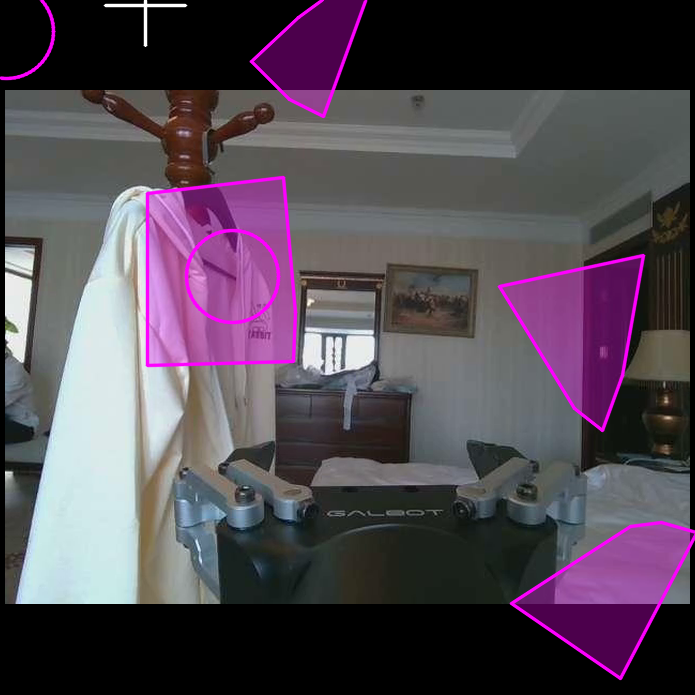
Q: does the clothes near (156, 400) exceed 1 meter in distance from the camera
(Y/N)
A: N
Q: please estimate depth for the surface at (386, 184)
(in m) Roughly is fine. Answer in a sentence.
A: The camera sees the surface at (386, 184) at a depth of 3.3 meters.
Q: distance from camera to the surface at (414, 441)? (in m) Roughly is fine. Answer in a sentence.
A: Along the camera's viewing axis, the surface at (414, 441) is 3.7 meters out.
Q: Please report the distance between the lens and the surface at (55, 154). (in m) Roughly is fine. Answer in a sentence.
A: The depth of the surface at (55, 154) is 3.1 meters.
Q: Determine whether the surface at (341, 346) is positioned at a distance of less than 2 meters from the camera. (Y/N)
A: N
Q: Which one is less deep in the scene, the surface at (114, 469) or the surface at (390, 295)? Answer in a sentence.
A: Of the surface at (114, 469) and the surface at (390, 295), the camera is closer to the surface at (114, 469).
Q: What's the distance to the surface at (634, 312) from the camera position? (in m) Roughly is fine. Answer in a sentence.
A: From the lens, the surface at (634, 312) is about 3.5 meters away.
